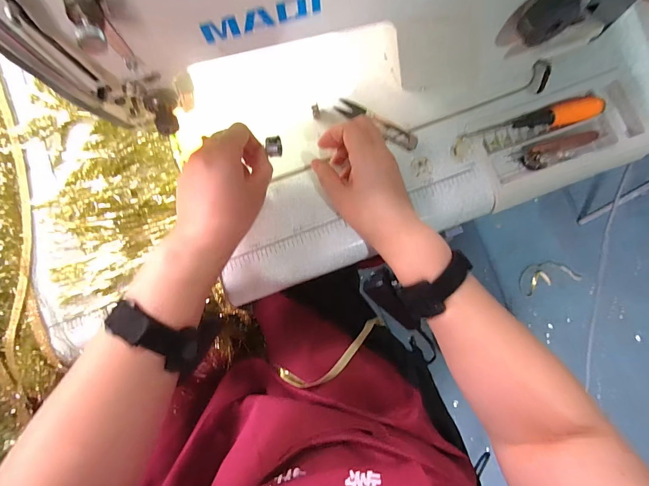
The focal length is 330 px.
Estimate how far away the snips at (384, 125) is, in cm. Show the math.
Opposite edges: (335, 106), (415, 148)
True size ≈ 10.2 cm
Size in the image = √((415 − 335)² + (148 − 106)²) = 90 px
Depth = focal length × true size / size in the image = 330 × 10.2 / 90 = 37.4 cm
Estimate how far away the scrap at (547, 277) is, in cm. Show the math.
Opposite edges: (521, 292), (580, 274)
True size ≈ 18.8 cm
Size in the image = √((580 − 521)² + (292 − 274)²) = 62 px
Depth = focal length × true size / size in the image = 330 × 18.8 / 62 = 100.1 cm
